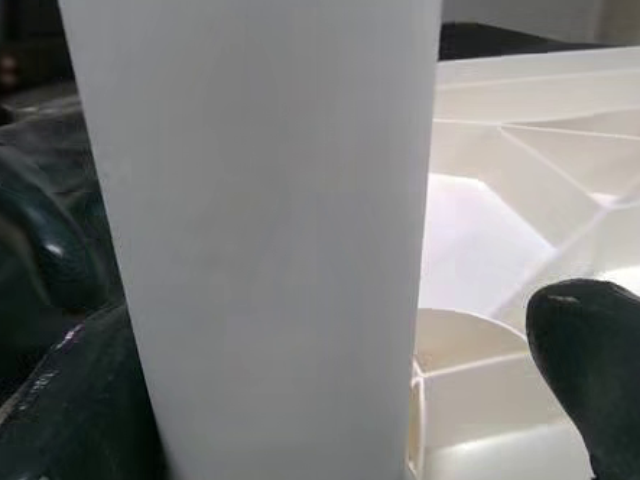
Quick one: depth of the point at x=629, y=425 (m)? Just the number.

0.071

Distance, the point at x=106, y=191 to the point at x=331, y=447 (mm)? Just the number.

38

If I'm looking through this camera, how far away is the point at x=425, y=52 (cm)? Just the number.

5.6

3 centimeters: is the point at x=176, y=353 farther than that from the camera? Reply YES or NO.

YES

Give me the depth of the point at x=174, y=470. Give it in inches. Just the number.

2.9

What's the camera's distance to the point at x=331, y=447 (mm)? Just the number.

67

